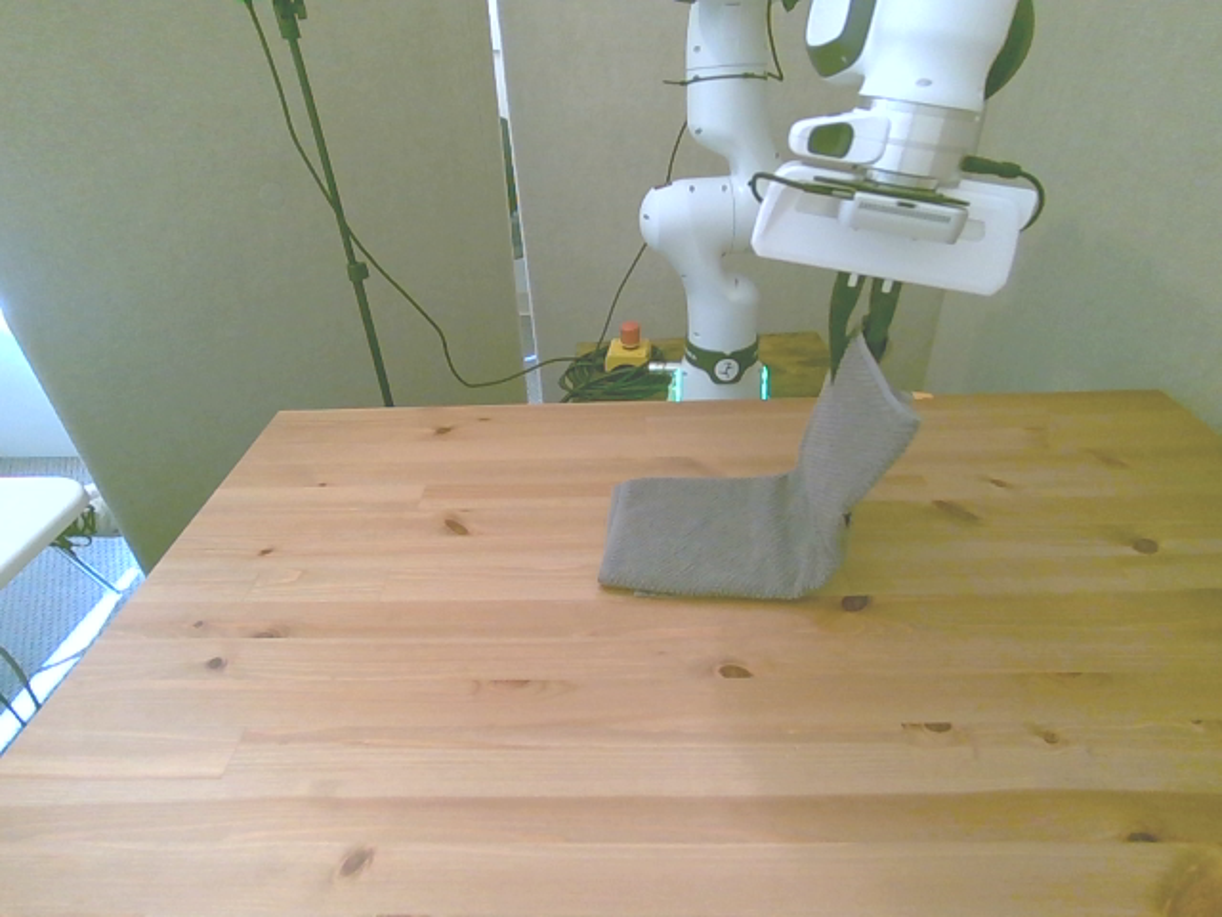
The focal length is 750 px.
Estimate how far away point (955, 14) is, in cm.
48.6
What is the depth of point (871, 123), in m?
0.529
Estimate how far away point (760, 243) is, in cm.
59.9
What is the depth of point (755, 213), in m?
0.588
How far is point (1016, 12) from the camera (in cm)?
57.2
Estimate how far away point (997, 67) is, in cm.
58.9
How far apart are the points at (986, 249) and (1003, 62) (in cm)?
15.5
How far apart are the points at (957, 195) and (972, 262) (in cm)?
5.3
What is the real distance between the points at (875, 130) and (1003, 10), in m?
0.102
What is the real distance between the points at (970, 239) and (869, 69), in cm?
14.6
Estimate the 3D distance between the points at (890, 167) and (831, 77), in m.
0.123
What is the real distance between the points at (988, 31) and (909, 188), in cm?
10.5
